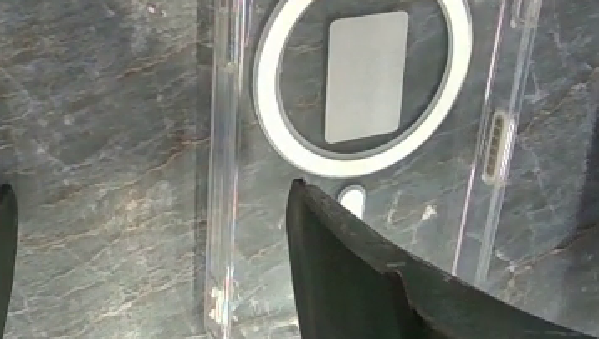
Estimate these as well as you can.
Operator: what is distance of the surface at (243, 65) to the camera
A rough figure will do.
Robot: 157 millimeters
Operator: what is distance of the surface at (276, 284) to the camera
A rough figure will do.
Robot: 187 millimeters
Operator: what is distance of the surface at (427, 318) to the camera
A rough figure will do.
Robot: 87 millimeters
